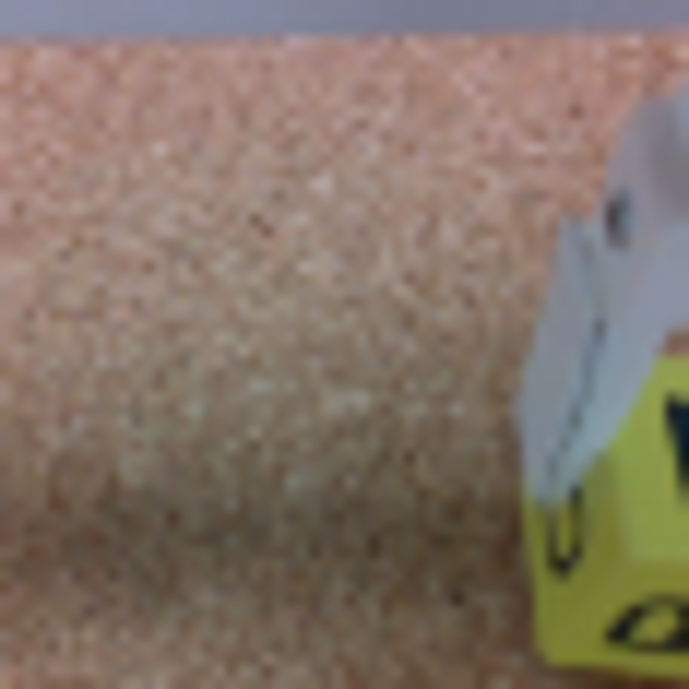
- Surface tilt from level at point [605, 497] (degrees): 78°
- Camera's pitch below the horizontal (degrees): 52°
